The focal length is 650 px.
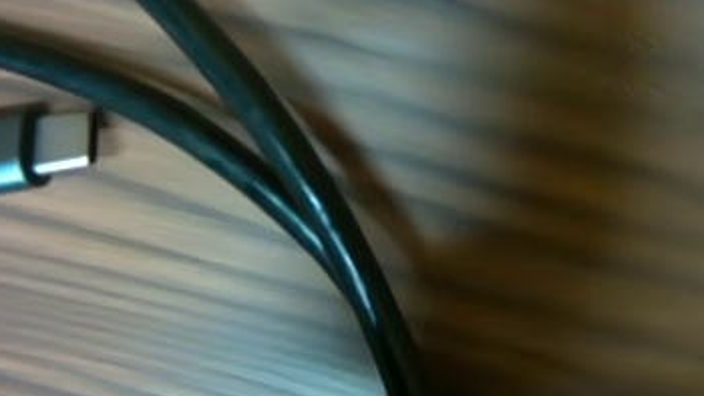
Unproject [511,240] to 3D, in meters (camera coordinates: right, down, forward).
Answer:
(0.021, 0.006, 0.085)

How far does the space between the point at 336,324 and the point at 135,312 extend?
0.099 feet

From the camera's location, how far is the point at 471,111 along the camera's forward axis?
81mm

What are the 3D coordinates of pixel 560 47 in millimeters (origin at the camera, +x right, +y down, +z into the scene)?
(25, -18, 76)

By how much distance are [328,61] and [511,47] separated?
0.023 meters

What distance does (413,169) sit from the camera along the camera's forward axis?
0.085 metres

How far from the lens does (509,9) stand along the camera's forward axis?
0.076m

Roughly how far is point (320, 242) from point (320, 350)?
0.020 meters

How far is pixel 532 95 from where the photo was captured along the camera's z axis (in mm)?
78

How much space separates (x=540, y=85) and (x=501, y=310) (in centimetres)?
3.1

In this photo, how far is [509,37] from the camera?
7.7 centimetres

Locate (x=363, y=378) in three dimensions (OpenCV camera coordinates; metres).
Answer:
(0.002, 0.027, 0.097)

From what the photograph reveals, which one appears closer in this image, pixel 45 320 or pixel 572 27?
pixel 572 27

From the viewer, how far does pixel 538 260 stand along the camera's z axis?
85 millimetres

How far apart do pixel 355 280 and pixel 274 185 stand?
16mm

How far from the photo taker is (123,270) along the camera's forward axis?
3.92 inches

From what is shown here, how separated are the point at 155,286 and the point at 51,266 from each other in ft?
0.052

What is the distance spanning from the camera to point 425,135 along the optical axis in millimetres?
83

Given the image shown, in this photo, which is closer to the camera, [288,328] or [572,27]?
[572,27]

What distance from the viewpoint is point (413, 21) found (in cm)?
7.9
